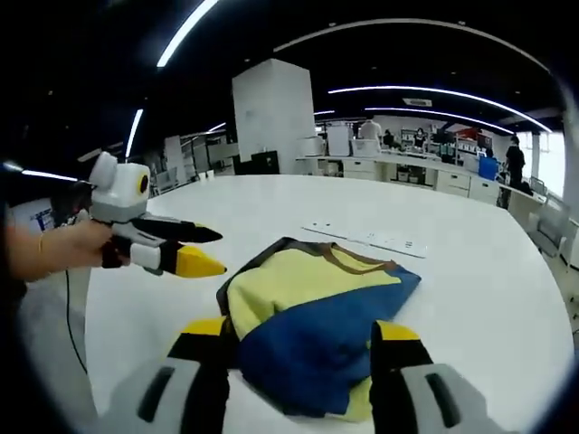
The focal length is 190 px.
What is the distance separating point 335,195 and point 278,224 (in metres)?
0.299

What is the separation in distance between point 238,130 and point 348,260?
124.80 inches

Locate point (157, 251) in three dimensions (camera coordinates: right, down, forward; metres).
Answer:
(-0.103, 0.013, 0.112)

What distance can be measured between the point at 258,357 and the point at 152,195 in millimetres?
5272

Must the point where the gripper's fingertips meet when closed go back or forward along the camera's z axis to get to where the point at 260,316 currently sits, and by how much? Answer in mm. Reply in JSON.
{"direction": "forward", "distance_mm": 41}

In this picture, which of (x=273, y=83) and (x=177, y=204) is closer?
(x=177, y=204)

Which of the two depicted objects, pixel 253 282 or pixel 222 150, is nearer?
pixel 253 282

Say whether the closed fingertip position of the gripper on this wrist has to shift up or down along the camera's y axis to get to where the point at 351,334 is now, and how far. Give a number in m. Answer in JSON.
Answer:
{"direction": "down", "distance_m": 0.033}

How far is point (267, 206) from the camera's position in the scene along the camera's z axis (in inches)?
25.60

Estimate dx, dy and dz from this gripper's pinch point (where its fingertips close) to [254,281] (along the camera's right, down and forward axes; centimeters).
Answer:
(-6.0, -0.1, 7.8)

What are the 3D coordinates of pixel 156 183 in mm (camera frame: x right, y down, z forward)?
(-3429, -1222, 3549)

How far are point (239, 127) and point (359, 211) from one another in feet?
9.719

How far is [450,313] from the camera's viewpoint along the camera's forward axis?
186 mm

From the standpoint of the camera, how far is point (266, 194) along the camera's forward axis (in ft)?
2.620

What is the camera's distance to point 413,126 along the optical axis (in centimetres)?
420.5

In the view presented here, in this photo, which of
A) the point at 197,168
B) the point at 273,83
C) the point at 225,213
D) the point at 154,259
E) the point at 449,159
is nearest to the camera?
the point at 154,259

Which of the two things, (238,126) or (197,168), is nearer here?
(238,126)

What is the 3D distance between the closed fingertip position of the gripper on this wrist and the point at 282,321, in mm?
38

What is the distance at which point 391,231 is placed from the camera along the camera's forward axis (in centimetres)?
41.3

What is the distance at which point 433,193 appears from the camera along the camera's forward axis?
67.5 centimetres

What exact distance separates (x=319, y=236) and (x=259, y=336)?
12.17 inches

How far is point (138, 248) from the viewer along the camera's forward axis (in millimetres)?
108

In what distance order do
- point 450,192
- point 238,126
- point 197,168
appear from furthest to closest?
1. point 197,168
2. point 238,126
3. point 450,192

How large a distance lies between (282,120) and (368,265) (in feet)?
8.880

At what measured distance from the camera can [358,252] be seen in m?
0.353

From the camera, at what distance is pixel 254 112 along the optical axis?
2425 mm

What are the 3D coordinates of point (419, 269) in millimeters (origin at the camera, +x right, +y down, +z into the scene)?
(212, 64, 281)
